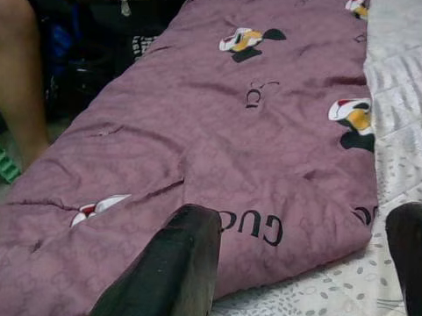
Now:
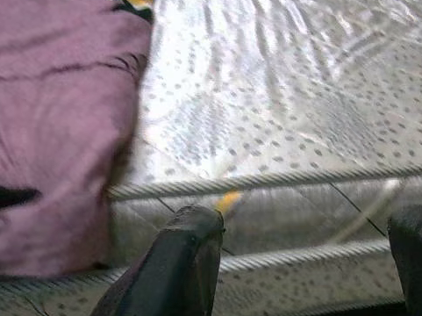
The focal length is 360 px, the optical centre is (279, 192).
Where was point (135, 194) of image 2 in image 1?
out of view
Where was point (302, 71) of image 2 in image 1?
out of view
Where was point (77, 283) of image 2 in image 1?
out of view
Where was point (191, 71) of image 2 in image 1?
out of view
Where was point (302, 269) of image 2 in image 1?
out of view
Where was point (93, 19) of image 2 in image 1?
[326, 155]
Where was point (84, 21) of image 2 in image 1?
[318, 157]
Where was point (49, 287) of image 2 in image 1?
out of view
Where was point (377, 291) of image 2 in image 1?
out of view
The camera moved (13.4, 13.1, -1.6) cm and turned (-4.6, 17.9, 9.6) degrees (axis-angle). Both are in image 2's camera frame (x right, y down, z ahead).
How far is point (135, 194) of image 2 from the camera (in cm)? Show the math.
Match in image 1: out of view, so can't triangulate
Estimated depth ≈ 28.9 cm
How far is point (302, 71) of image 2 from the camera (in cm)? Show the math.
Match in image 1: out of view, so can't triangulate
Estimated depth ≈ 44.5 cm
